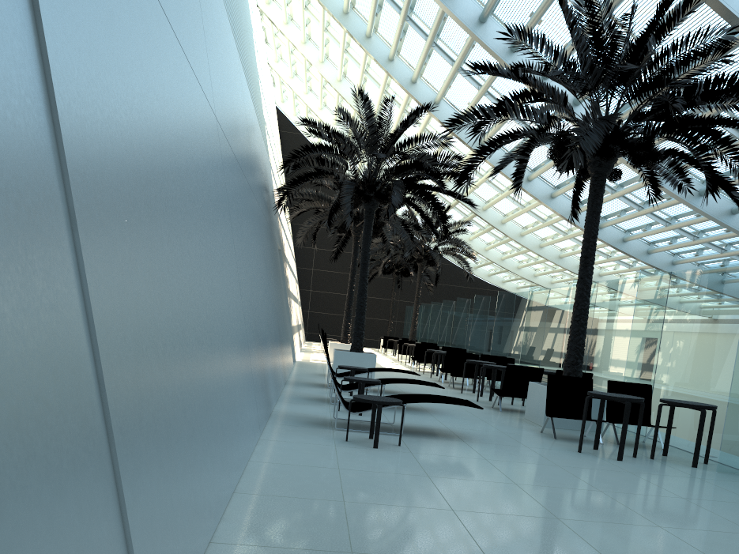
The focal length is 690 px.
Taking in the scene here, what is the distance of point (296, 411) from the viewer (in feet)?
31.3

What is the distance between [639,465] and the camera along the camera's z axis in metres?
7.91

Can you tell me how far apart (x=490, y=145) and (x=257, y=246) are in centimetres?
440

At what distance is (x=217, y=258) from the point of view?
19.3ft

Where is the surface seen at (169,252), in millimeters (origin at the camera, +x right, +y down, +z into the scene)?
(-1088, -124, 3875)

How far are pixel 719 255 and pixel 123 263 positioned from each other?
21.3 meters

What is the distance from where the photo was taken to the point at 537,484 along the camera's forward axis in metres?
6.19

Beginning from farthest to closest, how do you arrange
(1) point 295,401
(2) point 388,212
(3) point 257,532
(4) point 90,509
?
1. (2) point 388,212
2. (1) point 295,401
3. (3) point 257,532
4. (4) point 90,509

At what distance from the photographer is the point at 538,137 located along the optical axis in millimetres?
10703

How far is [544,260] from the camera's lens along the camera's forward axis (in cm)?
3156

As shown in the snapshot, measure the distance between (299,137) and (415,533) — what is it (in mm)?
39021

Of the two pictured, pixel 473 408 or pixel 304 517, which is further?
pixel 473 408

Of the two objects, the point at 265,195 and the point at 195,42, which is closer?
the point at 195,42

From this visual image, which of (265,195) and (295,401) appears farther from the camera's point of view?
(265,195)

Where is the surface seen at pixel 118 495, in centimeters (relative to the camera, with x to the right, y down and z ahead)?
(-88, 75, 233)

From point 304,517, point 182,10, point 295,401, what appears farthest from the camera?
point 295,401

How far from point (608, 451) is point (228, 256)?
18.0 feet

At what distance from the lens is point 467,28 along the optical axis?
17.3 m

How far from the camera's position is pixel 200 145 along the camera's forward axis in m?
5.87

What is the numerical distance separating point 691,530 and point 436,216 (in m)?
12.4

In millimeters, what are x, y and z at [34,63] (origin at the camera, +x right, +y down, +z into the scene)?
(-1034, -642, 2323)

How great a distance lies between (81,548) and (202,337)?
2.64 metres

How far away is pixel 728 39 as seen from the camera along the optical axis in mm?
10516
